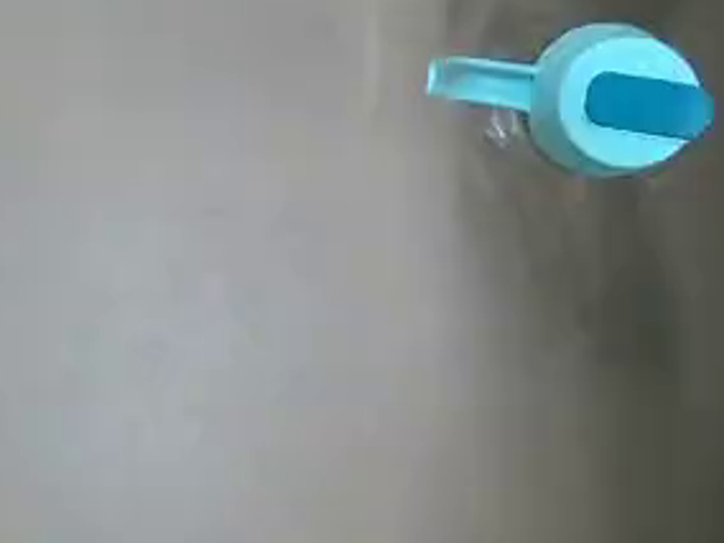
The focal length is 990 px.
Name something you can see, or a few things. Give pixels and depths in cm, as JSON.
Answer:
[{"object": "seasoning bottle", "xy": [605, 105], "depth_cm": 40.4}]

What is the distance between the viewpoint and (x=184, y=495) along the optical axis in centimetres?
64.1

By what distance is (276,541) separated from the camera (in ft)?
2.13

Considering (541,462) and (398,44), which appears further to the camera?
(541,462)

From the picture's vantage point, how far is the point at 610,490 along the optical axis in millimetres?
647

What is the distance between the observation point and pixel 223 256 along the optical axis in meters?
0.61

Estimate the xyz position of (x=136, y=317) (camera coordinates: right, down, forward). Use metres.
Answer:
(-0.141, 0.029, 0.617)

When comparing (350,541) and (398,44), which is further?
(350,541)

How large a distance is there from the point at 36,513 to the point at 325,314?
0.23 m

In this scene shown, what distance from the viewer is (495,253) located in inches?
24.21

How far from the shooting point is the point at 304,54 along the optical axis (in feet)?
1.93

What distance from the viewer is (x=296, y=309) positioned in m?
0.62

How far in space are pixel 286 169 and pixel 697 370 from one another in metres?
0.29

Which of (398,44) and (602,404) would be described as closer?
(398,44)

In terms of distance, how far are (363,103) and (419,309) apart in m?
0.13

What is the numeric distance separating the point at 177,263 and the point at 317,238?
88 mm

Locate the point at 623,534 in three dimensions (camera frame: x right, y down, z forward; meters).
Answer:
(0.173, 0.175, 0.653)

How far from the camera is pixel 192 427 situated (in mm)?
632
